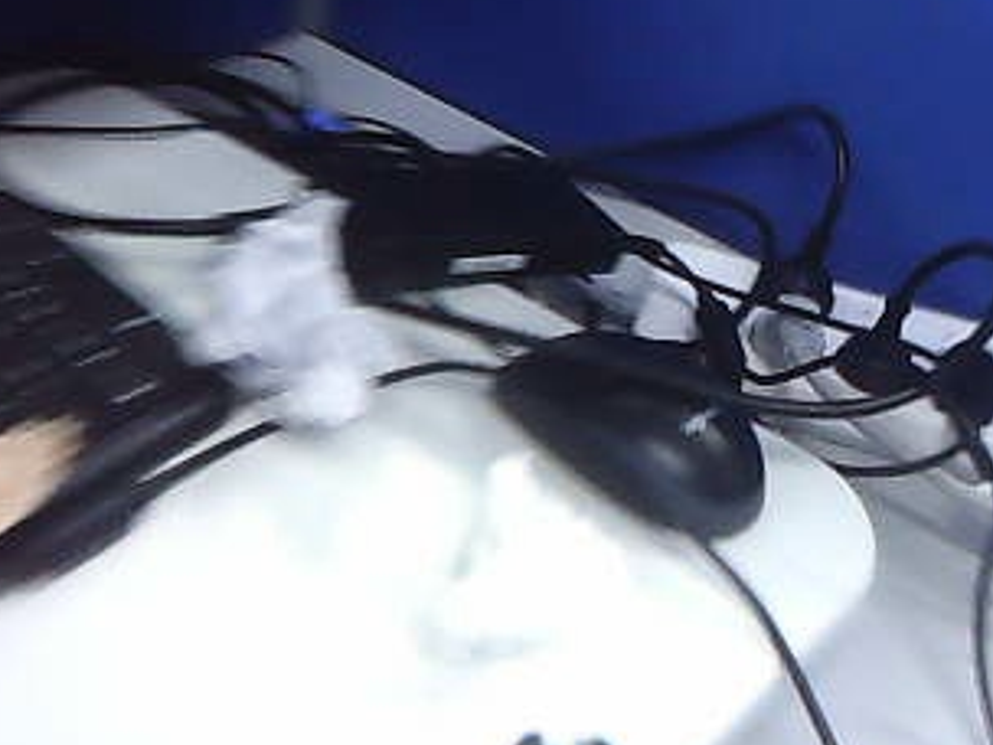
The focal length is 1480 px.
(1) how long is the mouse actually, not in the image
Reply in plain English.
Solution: Around 10.0 cm, longest side.
